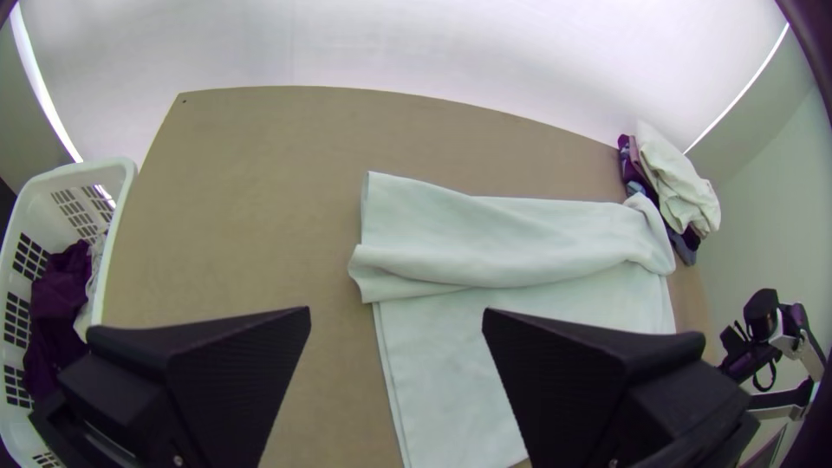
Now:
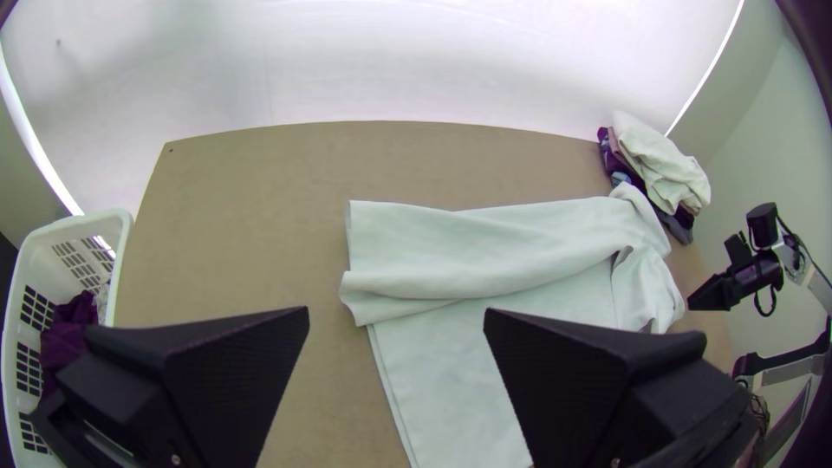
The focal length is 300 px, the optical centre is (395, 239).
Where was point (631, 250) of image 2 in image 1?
[638, 261]
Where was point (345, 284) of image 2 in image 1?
[355, 258]
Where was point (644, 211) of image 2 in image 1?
[655, 224]
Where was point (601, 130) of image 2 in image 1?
[622, 137]
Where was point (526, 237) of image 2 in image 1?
[540, 232]
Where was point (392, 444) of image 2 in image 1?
[384, 427]
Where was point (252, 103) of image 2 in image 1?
[275, 60]
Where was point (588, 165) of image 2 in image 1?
[606, 170]
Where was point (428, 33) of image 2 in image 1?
[466, 13]
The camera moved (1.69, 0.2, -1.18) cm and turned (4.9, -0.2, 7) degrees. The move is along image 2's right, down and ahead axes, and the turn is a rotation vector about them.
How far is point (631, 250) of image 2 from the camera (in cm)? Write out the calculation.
Same point in image 1: (638, 261)
Lens distortion: too large to triangulate
Estimated depth ≈ 38.1 cm
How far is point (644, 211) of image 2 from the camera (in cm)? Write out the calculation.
Same point in image 1: (655, 224)
Lens distortion: too large to triangulate
Estimated depth ≈ 41.8 cm
